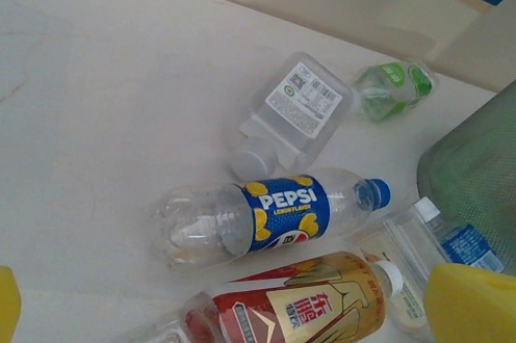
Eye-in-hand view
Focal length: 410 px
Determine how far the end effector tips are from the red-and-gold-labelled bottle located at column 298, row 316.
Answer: I estimate 0.199 meters.
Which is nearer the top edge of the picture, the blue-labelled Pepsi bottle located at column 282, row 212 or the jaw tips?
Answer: The blue-labelled Pepsi bottle located at column 282, row 212 is closer to the top edge than the jaw tips.
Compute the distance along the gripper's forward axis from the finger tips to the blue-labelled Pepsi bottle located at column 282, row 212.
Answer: Approximately 0.190 meters.
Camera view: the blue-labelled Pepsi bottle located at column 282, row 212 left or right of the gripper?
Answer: Easy: right.
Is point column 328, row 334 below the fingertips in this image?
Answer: Yes.
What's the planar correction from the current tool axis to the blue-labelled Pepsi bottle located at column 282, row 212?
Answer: Shift 0.049 meters right and 0.120 meters down.
